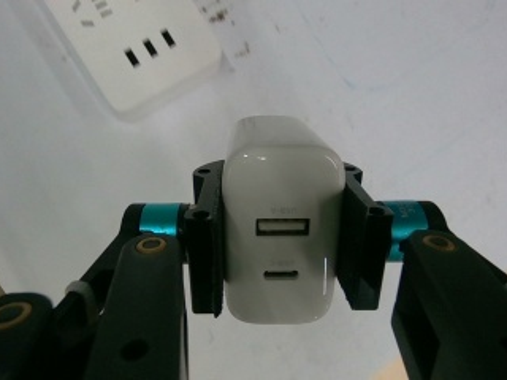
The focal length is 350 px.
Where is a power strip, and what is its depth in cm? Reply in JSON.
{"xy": [143, 43], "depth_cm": 23.1}
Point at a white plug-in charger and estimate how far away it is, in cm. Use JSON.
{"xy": [284, 178], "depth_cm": 8.9}
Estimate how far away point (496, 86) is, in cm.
30.4
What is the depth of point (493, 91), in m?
0.303
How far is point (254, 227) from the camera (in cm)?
9.3
